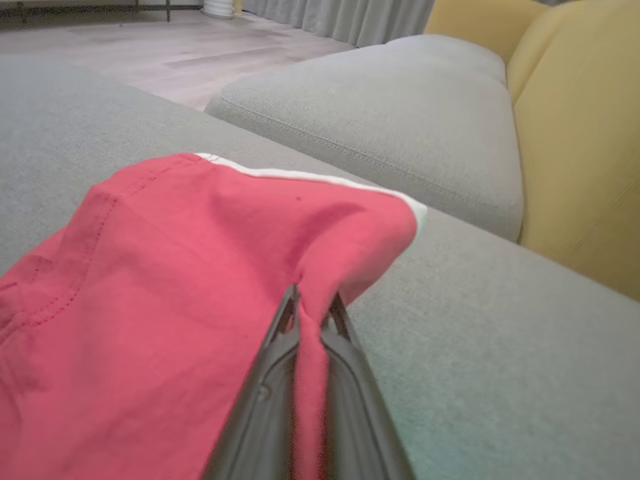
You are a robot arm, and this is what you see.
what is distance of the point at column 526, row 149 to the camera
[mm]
Approximately 721mm
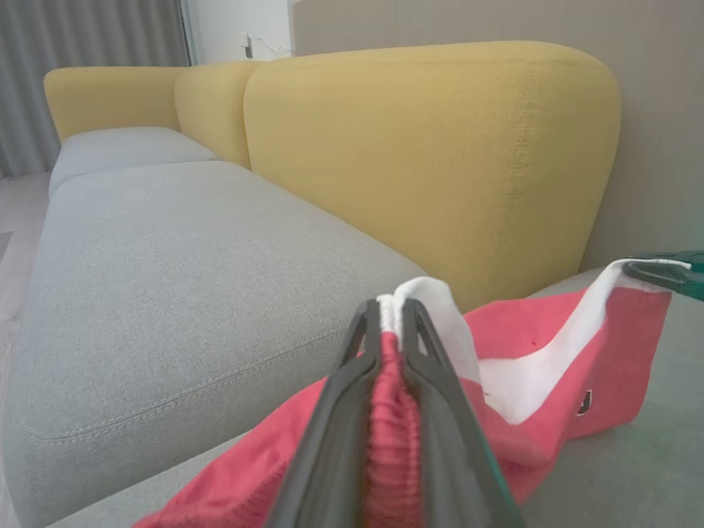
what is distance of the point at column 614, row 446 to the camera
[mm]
Approximately 232mm
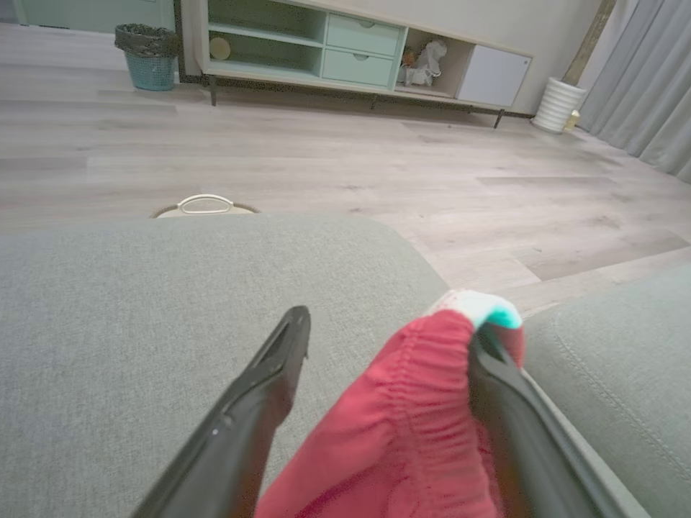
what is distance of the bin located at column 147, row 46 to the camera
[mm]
Approximately 1695mm
